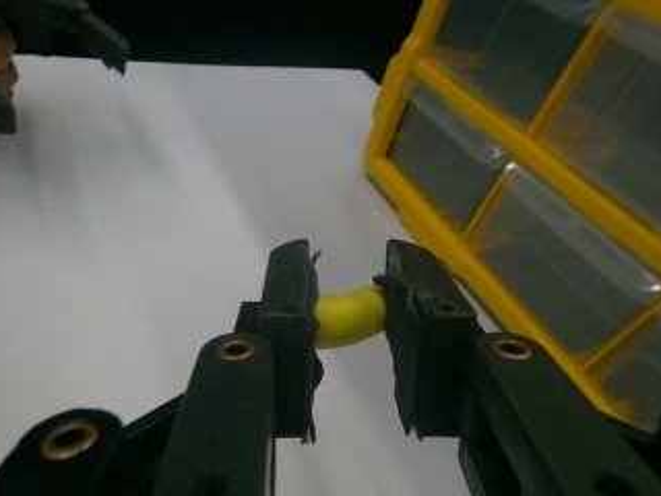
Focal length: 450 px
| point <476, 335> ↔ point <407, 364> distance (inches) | 0.5 |
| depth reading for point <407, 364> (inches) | 3.2 |
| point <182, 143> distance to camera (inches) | 15.8 |
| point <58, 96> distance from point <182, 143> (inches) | 5.0 |
